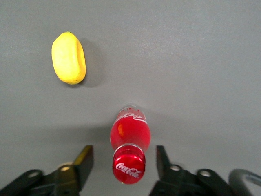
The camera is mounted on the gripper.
**Work out how far the coke bottle at pixel (130, 149) is from the camera's viewpoint. Tell me briefly.**
Around 11.6 centimetres.

**What's the depth to the lemon at pixel (68, 58)? Tell me briefly.**
Close to 24.1 centimetres.

**From the camera, how far is the spot at (176, 180)? Tell me briefly.**
About 8.9 centimetres from the camera.

**Report the depth value at the spot at (215, 143). Tell me briefly.**
Roughly 30.9 centimetres.

**the camera and the spot at (218, 171) more than 20 centimetres apart? Answer yes or no.**
yes

**What distance separates the spot at (187, 182) from the camera? Tell me briefly.**
The spot at (187, 182) sits about 9.5 centimetres away.

